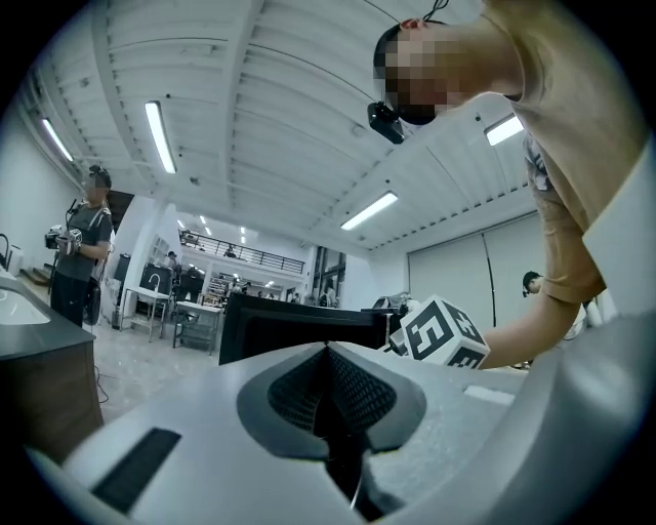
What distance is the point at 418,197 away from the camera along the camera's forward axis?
220.6cm

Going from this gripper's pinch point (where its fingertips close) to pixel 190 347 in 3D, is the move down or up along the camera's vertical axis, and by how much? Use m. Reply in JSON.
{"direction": "down", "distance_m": 1.411}

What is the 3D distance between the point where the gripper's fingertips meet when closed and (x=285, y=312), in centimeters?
18.3

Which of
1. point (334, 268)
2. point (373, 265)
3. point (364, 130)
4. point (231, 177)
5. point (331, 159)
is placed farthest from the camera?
point (334, 268)

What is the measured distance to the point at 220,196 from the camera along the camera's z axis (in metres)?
2.596

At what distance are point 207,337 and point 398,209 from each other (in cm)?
416.2

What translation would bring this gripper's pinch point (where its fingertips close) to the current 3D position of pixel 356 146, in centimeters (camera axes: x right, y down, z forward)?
(36.1, -145.5, 147.1)

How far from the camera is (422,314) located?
152mm

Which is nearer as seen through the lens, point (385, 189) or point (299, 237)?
point (385, 189)

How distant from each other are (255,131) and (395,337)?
7.558 feet

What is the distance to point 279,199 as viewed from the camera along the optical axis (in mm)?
2666

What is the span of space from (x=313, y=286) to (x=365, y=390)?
4864 millimetres

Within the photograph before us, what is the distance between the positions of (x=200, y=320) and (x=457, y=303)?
4.838m

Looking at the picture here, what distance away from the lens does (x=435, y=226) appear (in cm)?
279.2

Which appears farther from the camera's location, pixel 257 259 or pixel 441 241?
pixel 257 259

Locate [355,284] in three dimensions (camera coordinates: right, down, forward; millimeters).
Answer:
(931, 683, 4764)

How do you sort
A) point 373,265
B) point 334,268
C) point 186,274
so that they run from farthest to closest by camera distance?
point 334,268
point 373,265
point 186,274

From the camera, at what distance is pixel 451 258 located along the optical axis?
260.4 cm

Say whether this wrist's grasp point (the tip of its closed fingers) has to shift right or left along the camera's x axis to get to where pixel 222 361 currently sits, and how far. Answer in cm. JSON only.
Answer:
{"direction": "left", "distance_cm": 17.2}

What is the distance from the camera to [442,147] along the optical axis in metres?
1.319

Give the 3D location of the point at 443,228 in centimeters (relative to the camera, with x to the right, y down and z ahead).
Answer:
(237.3, -69.9, 264.0)

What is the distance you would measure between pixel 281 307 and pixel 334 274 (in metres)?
4.620

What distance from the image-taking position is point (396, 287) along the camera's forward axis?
3521mm

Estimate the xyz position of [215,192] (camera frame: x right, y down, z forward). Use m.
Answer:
(-2.122, -1.370, 2.480)

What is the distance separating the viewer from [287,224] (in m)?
3.514

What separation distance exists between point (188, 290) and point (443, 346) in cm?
392.4

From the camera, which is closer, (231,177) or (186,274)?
(231,177)
